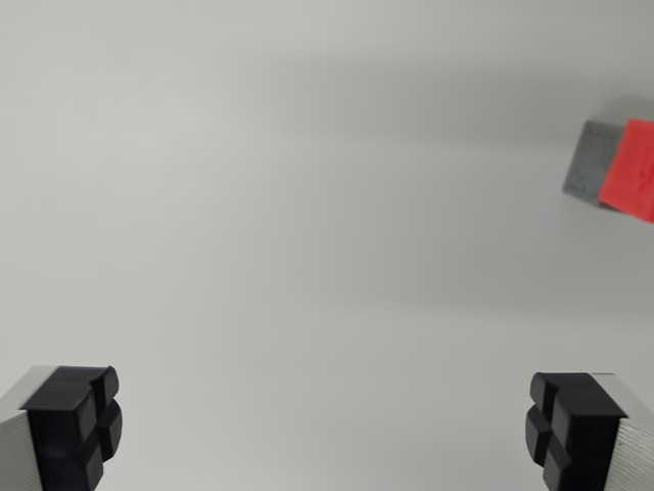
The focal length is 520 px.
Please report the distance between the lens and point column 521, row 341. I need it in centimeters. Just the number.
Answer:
43.4
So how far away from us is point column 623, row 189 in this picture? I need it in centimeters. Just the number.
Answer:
31.9
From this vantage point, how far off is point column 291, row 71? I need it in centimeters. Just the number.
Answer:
37.0
